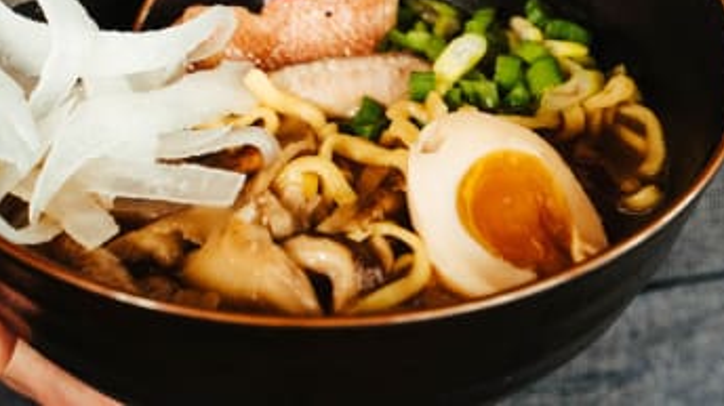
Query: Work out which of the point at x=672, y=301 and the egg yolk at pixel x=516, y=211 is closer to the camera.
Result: egg yolk at pixel x=516, y=211
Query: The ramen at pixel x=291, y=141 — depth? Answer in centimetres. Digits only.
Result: 47.9
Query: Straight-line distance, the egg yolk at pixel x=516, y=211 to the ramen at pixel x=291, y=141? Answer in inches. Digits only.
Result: 2.6
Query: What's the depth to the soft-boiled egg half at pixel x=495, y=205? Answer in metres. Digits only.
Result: 0.454
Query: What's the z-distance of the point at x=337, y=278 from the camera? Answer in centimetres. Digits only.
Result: 42.9
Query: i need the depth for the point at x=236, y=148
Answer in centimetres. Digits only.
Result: 46.2
